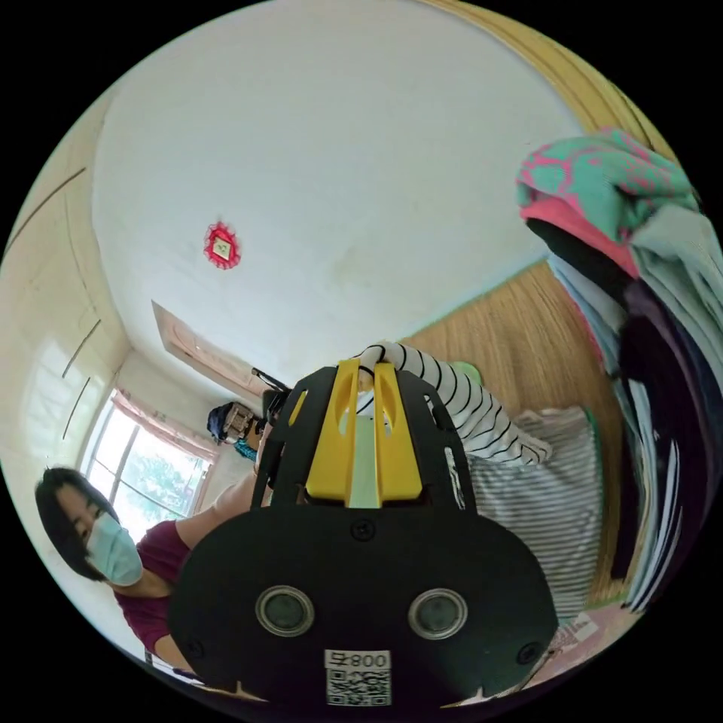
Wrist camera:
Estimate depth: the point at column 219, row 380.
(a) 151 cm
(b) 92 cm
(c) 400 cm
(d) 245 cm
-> d
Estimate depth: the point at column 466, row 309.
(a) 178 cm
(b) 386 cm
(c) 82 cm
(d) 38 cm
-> c
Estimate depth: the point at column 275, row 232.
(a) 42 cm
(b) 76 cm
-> b
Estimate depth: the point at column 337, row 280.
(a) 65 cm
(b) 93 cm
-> b
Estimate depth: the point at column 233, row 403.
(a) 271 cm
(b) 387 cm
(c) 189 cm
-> a
